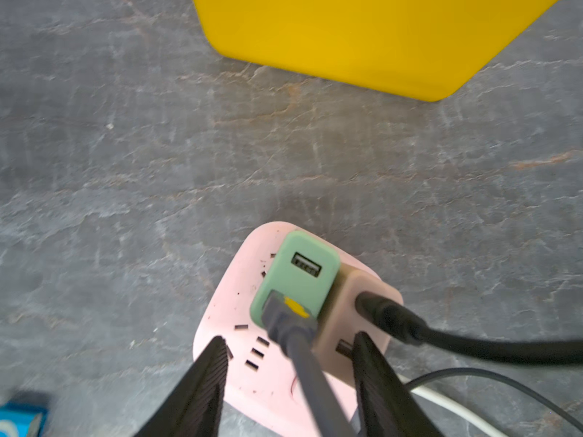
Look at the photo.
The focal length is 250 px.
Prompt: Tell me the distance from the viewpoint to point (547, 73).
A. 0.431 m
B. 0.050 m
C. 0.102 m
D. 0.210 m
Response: D

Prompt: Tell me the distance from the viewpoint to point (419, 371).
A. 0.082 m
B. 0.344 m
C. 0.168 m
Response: C

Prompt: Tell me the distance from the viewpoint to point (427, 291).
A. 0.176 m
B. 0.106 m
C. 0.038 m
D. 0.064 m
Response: A

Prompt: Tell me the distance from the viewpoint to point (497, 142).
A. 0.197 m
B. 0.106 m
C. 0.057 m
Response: A

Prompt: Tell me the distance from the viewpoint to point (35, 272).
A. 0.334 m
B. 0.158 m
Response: B

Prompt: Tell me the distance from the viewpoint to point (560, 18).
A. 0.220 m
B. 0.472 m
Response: A

